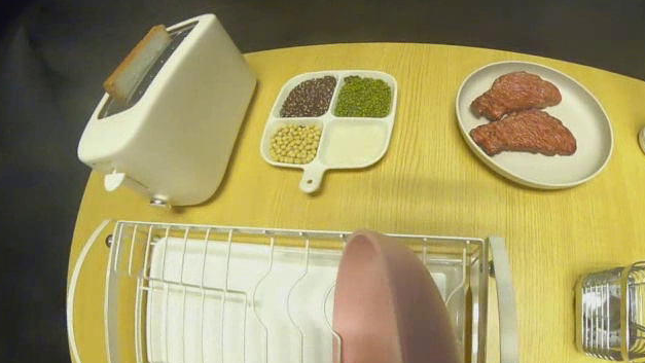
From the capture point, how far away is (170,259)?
38.8 centimetres

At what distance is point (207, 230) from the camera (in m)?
0.373

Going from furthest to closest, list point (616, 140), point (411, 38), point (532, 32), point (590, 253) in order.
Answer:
point (411, 38)
point (532, 32)
point (616, 140)
point (590, 253)

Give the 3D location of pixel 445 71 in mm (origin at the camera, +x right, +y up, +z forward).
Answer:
(160, 188, 441)

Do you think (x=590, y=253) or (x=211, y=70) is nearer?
(x=590, y=253)

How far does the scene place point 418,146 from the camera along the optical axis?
386mm

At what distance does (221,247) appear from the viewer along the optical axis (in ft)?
1.233

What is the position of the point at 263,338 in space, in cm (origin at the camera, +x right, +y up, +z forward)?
(-7.3, -17.8, 31.5)

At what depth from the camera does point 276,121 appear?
1.416 ft

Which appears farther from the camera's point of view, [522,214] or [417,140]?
[417,140]

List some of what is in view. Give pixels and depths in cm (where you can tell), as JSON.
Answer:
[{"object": "round wooden table", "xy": [553, 240], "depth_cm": 29.1}, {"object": "small wire basket", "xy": [631, 310]}, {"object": "white wire dish rack", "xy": [214, 332]}, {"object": "pink plate", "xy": [389, 322]}, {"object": "white toaster", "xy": [168, 111]}]

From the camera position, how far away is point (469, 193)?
0.342 m

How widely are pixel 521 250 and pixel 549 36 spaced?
40.8 cm

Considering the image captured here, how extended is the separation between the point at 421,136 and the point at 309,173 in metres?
0.141

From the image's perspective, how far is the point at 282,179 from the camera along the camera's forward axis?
15.90 inches

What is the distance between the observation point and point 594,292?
0.705ft

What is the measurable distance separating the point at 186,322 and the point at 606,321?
1.451ft

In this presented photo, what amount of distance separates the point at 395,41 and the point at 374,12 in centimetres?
7.6
